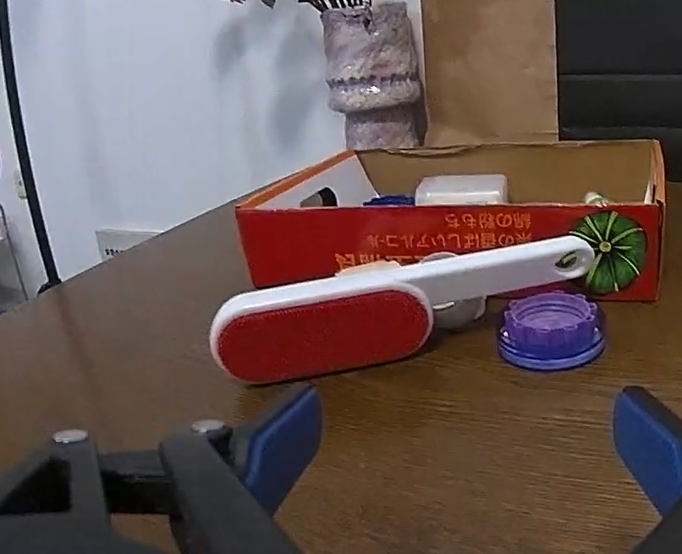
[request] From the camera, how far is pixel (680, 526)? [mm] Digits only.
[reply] 62
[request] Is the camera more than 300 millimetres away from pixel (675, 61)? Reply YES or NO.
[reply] YES
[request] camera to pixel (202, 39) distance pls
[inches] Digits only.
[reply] 44.6
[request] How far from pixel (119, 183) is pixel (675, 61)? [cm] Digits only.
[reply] 123.0
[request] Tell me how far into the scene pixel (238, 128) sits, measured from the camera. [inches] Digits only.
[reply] 45.7
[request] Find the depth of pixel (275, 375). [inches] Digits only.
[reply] 14.6
